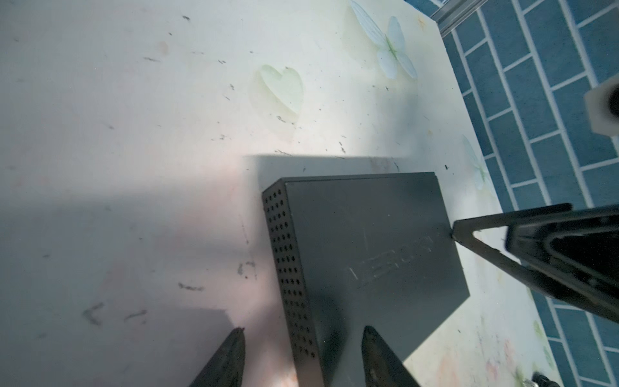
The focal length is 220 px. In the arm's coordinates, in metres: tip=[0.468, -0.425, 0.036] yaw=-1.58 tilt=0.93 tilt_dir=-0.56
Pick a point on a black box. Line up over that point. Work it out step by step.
Black box: pixel (368, 266)
Where the gripper would land: (299, 336)
Error right in the picture ~ 0.040 m
Error up in the picture ~ 0.027 m
Picture right, in the arm's axes = (cos(yaw), sin(yaw)) = (cos(-1.58), sin(-1.58)) = (-0.009, -1.000)
Picture up, in the arm's axes = (-sin(yaw), cos(yaw)) = (1.000, -0.009)
Move = error right * picture right + error up * picture up = 0.040 * (-0.009, -1.000) + 0.027 * (1.000, -0.009) = (0.027, -0.040) m
Target = tip + move = (0.468, -0.425) + (0.027, -0.040) = (0.495, -0.465) m
Length of the move = sqrt(0.027**2 + (-0.040)**2) = 0.048 m
Already lined up (within 0.02 m)? 0.048 >= 0.02, so no
